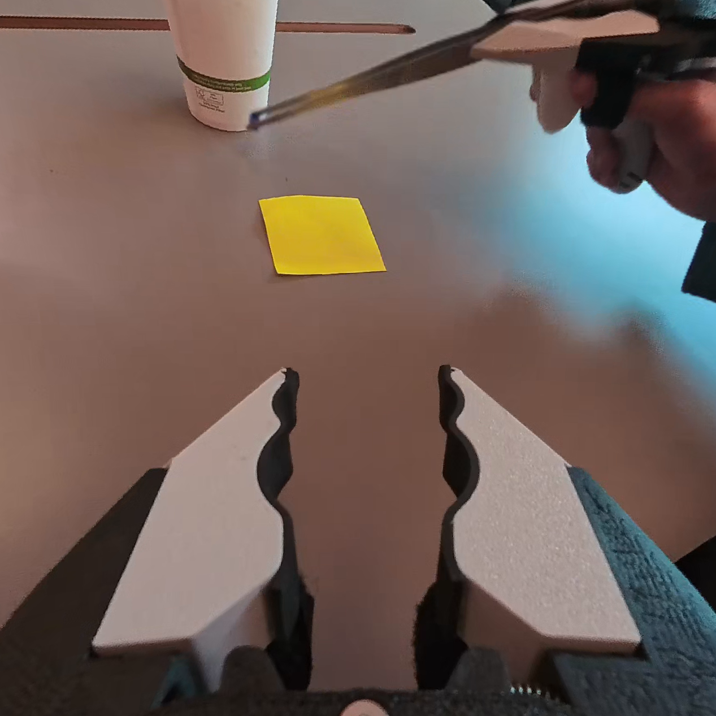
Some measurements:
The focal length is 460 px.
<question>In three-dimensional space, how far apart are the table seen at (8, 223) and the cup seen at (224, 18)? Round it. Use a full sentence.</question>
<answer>The distance from the table seen at (8, 223) to the cup seen at (224, 18) is 0.19 m.</answer>
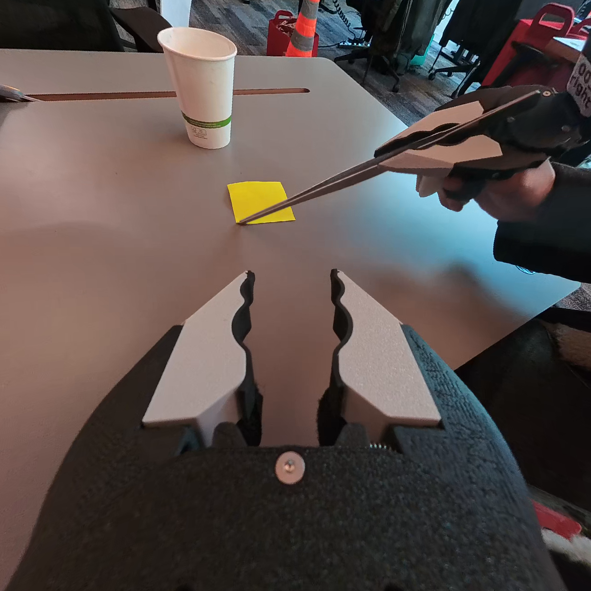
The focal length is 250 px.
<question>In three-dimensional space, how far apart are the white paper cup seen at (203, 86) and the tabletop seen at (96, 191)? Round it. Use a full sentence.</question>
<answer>The distance from the white paper cup seen at (203, 86) to the tabletop seen at (96, 191) is 0.18 m.</answer>
